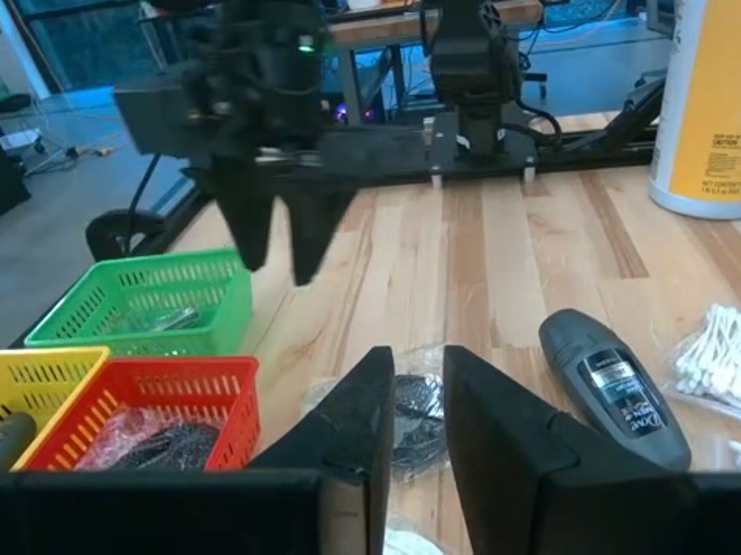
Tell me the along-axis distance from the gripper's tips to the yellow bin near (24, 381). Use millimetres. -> Approx. 222 mm.
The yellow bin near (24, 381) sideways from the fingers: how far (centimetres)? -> 27.1 cm to the left.
